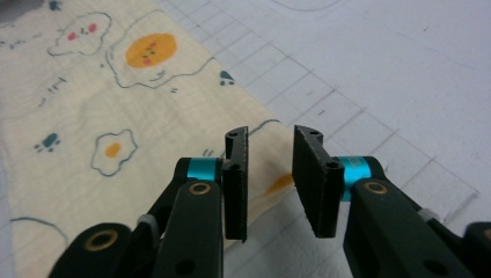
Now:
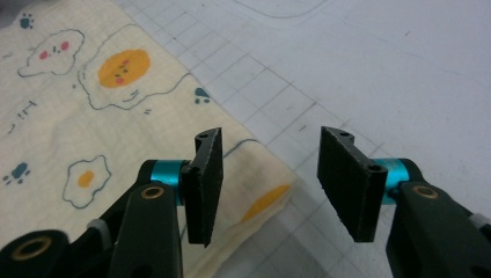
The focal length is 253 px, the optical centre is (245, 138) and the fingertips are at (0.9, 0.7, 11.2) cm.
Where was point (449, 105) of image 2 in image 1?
[465, 97]
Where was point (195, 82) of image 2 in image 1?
[219, 66]
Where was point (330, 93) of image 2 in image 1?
[349, 81]
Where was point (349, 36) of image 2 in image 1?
[368, 30]
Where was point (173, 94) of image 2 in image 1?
[198, 76]
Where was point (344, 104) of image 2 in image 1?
[362, 92]
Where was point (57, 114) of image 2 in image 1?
[85, 90]
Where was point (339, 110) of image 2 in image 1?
[357, 98]
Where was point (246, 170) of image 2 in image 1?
[269, 149]
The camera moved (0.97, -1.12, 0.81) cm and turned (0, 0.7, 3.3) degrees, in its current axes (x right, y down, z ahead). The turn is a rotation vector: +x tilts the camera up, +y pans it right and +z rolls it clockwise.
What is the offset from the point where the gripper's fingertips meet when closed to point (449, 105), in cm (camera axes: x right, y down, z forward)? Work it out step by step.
Same point in image 1: (465, 97)
Lens distortion: small
With the camera's turn undone = (465, 97) rotated by (0, -0.7, -3.3) degrees = (457, 85)
Parallax in y = 85 − 105 = -20 px
Pixels from centre = 85 − 138 = -53 px
Depth = (focal length × move down − pixels from centre × move ahead) / parallax = (253 × (-1.12) − (-53) × 0.81) / (-20) = (-283.36 − (-42.93)) / (-20) = -240.43 / (-20) = 12.0 cm
Right of the camera = (x − centre x) × depth / focal length = (449 − 245) × 12.0 / 253 = 9.7 cm
Down from the camera = (y − centre y) × depth / focal length = (105 − 138) × 12.0 / 253 = -1.6 cm
From the fingertips = (right, down, depth) − fingertips = (9.7, -1.6, 12.0) − (0.9, 0.7, 11.2) = (8.8, -2.3, 0.8) cm
Is that point where the fingertips would close? no
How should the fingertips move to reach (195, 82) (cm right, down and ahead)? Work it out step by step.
Same point in image 1: (219, 66)
Lens distortion: small
With the camera's turn undone = (219, 66) rotated by (0, -0.7, -3.3) degrees = (212, 68)
Parallax in x = 212 − 195 = 17 px
Pixels from centre = 212 − 245 = -33 px
Depth = (focal length × move right − pixels from centre × move ahead) / parallax = (253 × 0.97 − (-33) × 0.81) / 17 = (245.41 − (-26.73)) / 17 = 272.14 / 17 = 16.0 cm
Right of the camera = (x − centre x) × depth / focal length = (195 − 245) × 16.0 / 253 = -3.2 cm
Down from the camera = (y − centre y) × depth / focal length = (82 − 138) × 16.0 / 253 = -3.5 cm
From the fingertips = (right, down, depth) − fingertips = (-3.2, -3.5, 16.0) − (0.9, 0.7, 11.2) = (-4.1, -4.2, 4.8) cm
Is that point where the fingertips would close? no
